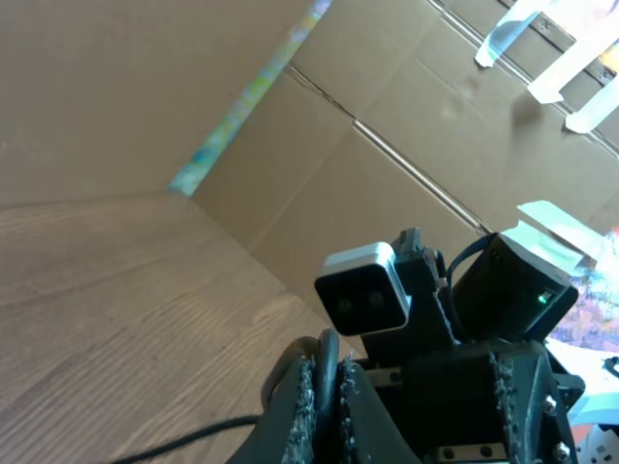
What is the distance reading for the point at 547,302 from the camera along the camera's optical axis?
25.5cm

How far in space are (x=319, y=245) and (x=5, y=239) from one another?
63.0 cm

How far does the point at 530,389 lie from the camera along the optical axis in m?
0.167

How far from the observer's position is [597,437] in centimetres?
43.7

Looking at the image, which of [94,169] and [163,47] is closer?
[163,47]

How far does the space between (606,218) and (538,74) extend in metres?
0.353

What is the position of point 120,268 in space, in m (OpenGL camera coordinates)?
(-0.309, -0.060, -0.705)

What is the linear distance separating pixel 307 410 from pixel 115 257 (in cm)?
72.9

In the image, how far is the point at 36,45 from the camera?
494 millimetres

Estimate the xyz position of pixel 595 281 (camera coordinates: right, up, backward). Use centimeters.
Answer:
(65.3, -11.4, -91.5)

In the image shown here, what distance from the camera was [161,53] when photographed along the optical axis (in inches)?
26.53

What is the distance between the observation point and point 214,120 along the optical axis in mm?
1005

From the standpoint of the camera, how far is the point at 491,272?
0.874 feet

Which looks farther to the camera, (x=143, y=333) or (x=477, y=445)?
(x=143, y=333)

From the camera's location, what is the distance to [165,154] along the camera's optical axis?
927 mm

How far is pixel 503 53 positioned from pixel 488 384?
891mm

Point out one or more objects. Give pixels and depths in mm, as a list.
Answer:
- cardboard wall [346, 168]: 1002 mm

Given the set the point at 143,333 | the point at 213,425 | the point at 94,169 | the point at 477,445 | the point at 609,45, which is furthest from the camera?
the point at 609,45
